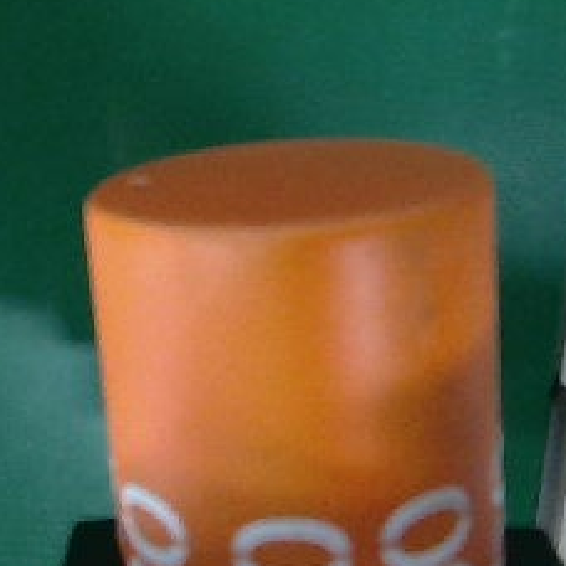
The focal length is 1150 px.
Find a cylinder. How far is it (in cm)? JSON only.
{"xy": [294, 291], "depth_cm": 10.6}
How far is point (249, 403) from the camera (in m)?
0.108
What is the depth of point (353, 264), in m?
0.107
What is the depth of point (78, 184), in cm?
21.3
